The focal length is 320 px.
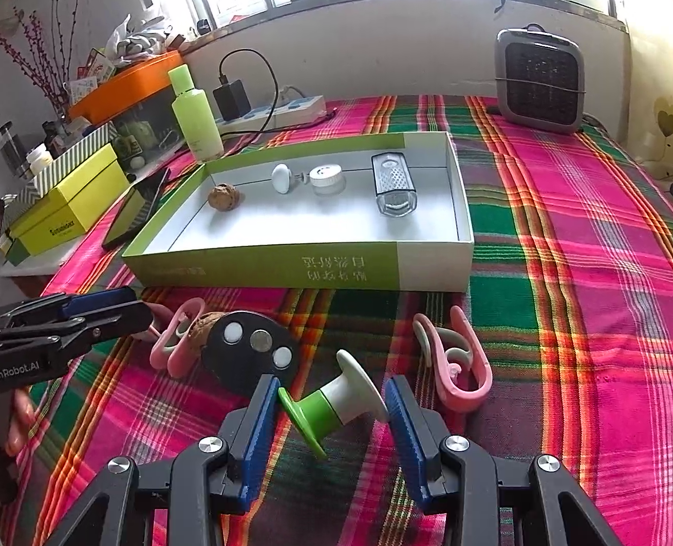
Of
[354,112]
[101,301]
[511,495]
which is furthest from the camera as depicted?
[354,112]

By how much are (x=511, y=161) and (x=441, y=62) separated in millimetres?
367

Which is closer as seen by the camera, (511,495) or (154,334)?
(511,495)

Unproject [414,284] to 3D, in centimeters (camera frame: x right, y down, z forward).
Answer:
(4.1, 0.6, 16.5)

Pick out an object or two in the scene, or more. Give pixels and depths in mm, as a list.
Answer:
- black round disc (249,353): 138 mm
- green-sided open box (301,269): 174 mm

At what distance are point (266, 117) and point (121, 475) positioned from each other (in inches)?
19.36

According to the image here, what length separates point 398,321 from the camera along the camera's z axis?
15.7cm

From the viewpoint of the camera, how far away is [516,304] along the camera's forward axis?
149mm

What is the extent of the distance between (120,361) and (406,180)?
0.24m

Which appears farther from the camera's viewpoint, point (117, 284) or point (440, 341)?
point (117, 284)

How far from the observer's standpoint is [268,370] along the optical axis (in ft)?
0.45

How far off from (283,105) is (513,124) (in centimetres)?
34.4

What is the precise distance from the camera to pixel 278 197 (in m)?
0.27

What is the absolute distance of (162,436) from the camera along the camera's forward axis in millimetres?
133

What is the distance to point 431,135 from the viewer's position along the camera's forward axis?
0.24m

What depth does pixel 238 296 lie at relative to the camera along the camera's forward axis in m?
0.20

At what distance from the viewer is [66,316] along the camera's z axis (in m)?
0.16

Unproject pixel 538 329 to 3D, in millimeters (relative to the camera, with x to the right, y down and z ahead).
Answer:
(103, 26, 135)
